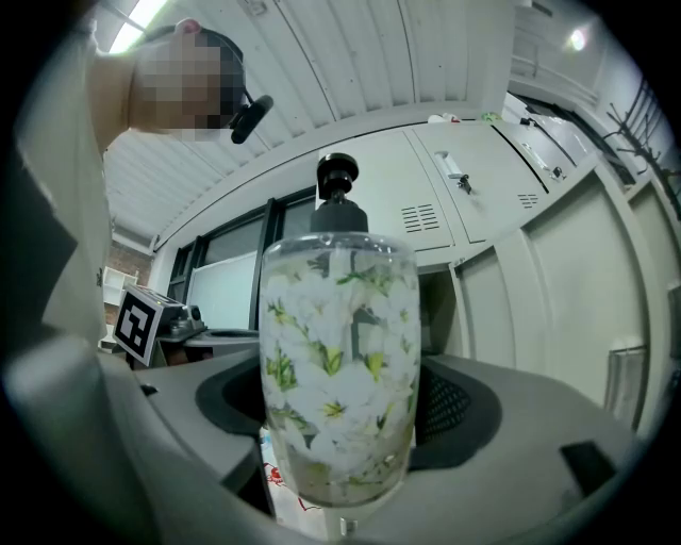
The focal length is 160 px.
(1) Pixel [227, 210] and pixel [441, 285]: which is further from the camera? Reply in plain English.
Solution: Of pixel [227, 210] and pixel [441, 285], the one sitting further away is pixel [227, 210].
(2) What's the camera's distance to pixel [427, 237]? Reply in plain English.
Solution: Along the camera's viewing axis, pixel [427, 237] is 11.1 in out.
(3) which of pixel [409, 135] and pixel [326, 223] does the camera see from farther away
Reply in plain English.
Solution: Ranking pixel [409, 135] and pixel [326, 223] by depth, the farther comes out as pixel [409, 135].
